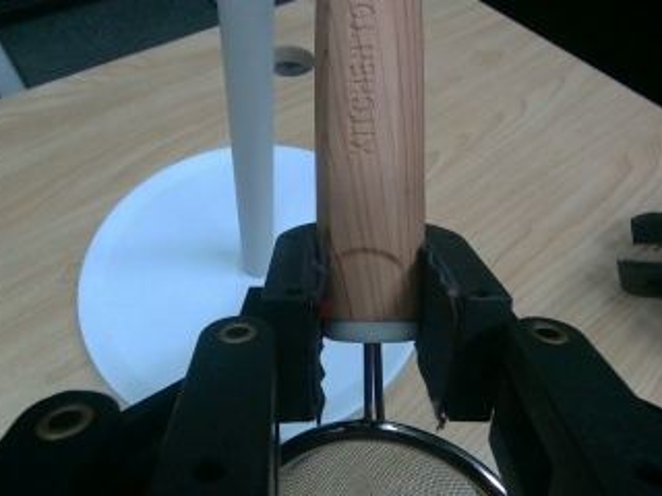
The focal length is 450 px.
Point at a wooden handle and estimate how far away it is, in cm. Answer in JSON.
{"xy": [369, 29], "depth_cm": 9.5}
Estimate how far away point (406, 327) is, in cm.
9.7
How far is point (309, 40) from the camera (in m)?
0.429
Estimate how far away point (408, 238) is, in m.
0.097
